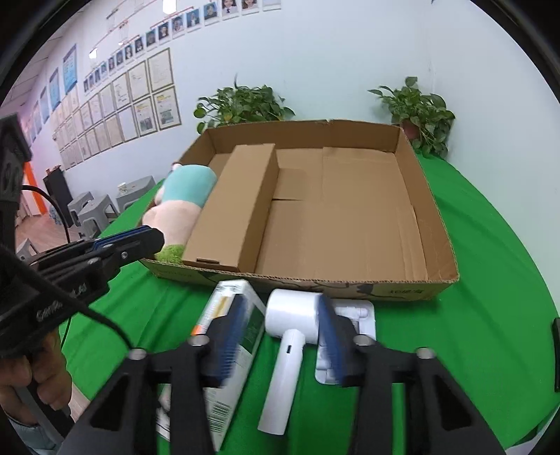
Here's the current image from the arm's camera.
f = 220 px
> I'd like to know which is nearer the camera: the point at <113, 287> or the point at <204, 382>.
A. the point at <204, 382>
B. the point at <113, 287>
A
> Give me the depth of the point at <314, 142>.
A. 0.449 m
B. 0.298 m
A
> Answer this for the image: the point at <364, 191> closer to the camera than the point at <188, 354>?
A. Yes
B. No
B
> What depth would a depth sensor at the camera report for the point at <334, 359>?
A. 0.075 m
B. 0.038 m
A
> In this picture, how far from the camera is the point at <411, 357>?
A. 0.066 m
B. 0.113 m
A
> What is the Euclidean distance between the point at <113, 287> and the point at <188, 354>?
A. 0.350 m
B. 0.197 m
C. 0.623 m
A
